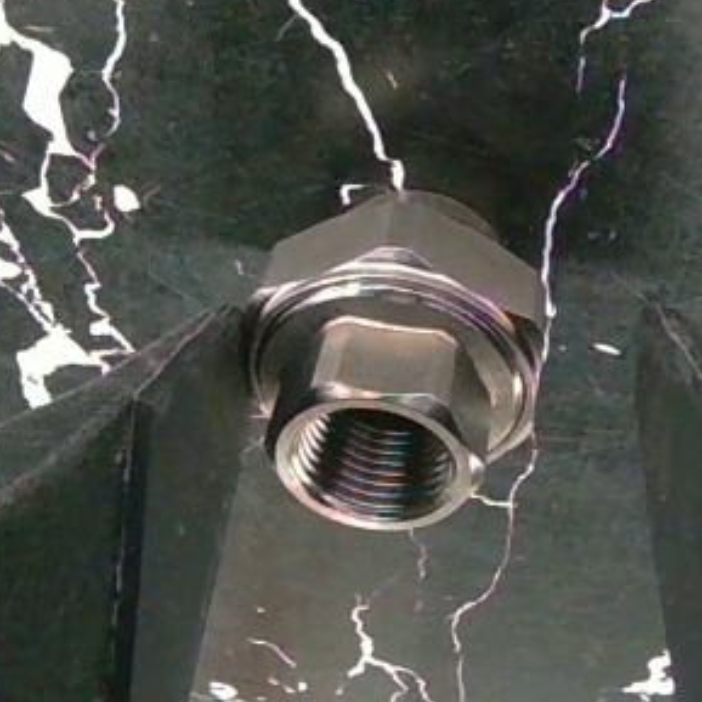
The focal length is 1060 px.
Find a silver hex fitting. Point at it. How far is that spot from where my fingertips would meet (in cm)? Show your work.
Where the fingertips would meet: at (436, 333), depth ≈ 14.9 cm
Silver hex fitting: at (394, 307), depth ≈ 13.1 cm
Ahead = object depth - fingertip depth = 13.1 - 14.9 = -1.8 cm
Right of the fingertips ≈ -0.4 cm
Down from the fingertips ≈ -0.5 cm
Distance = √(ahead² + right² + down²) = √((-1.8)² + (-0.4)² + (-0.5)²) = 1.9 cm
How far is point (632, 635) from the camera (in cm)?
22.1
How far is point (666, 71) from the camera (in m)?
0.142
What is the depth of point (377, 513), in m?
0.140
